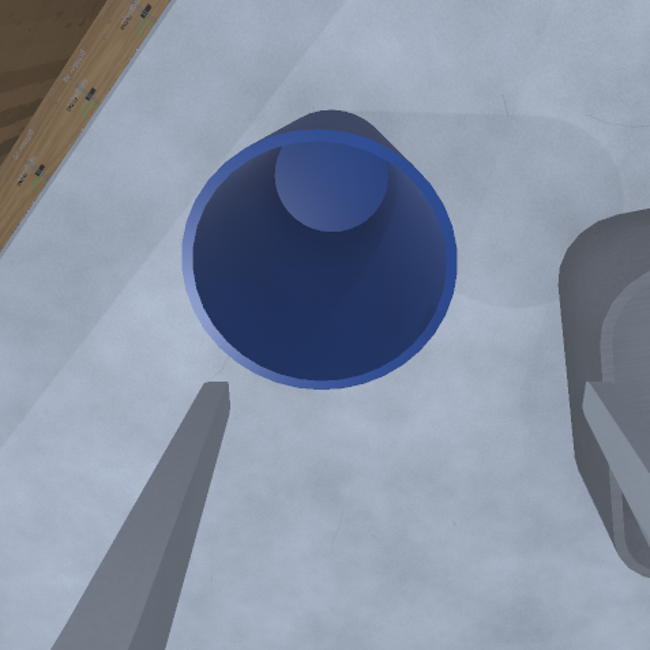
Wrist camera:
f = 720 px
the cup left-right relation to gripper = left
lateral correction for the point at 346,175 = left
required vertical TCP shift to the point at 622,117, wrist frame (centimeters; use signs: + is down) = -3
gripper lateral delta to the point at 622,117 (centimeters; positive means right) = +10
